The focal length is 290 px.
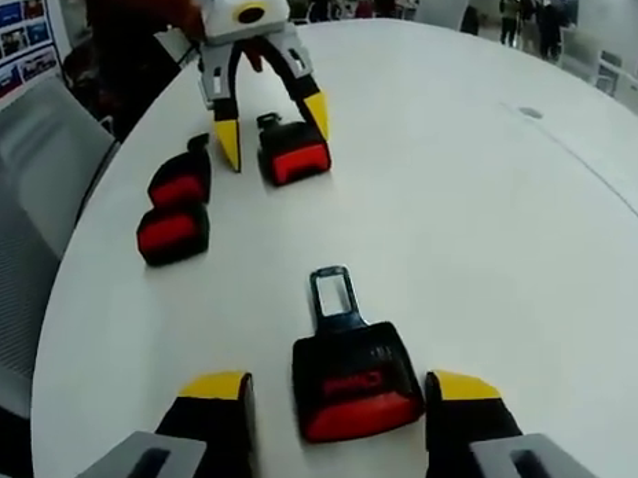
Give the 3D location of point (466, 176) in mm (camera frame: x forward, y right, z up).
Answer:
(212, 120, 52)

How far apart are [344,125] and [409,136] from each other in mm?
70

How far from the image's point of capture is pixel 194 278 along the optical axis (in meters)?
0.175

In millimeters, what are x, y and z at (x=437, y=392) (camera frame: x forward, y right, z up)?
(81, 40, -51)

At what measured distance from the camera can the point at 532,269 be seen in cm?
14.5

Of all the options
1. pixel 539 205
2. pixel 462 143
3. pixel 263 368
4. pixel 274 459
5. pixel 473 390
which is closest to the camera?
pixel 473 390

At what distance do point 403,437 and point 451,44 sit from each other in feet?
3.053

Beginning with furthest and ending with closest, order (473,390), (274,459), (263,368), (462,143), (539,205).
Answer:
(462,143) > (539,205) > (263,368) > (274,459) > (473,390)

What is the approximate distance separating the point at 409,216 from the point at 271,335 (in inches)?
4.58

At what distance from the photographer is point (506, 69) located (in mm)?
479

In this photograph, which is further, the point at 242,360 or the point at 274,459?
the point at 242,360

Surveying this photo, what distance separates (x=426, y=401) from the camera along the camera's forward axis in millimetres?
89

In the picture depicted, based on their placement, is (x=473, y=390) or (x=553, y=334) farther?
(x=553, y=334)

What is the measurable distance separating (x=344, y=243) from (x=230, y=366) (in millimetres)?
98

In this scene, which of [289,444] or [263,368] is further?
[263,368]

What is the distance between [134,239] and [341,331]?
0.647ft

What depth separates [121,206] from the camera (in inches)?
9.92

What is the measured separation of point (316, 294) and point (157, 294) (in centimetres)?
10.8

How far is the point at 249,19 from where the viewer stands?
190 mm

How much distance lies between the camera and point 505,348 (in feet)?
0.386

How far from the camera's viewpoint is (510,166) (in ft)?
0.712

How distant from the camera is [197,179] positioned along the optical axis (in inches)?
8.58

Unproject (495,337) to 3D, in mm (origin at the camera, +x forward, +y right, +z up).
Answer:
(123, 90, -50)
